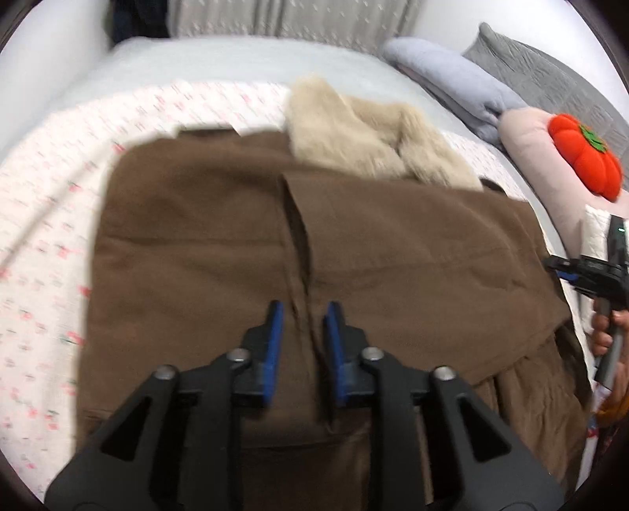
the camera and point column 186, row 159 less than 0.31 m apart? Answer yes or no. yes
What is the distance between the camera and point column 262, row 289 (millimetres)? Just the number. 140
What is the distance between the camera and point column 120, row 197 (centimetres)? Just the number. 13.5
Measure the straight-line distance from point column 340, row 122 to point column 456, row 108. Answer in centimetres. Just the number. 73.0
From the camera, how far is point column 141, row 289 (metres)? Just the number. 0.122
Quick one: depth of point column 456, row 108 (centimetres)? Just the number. 61.1
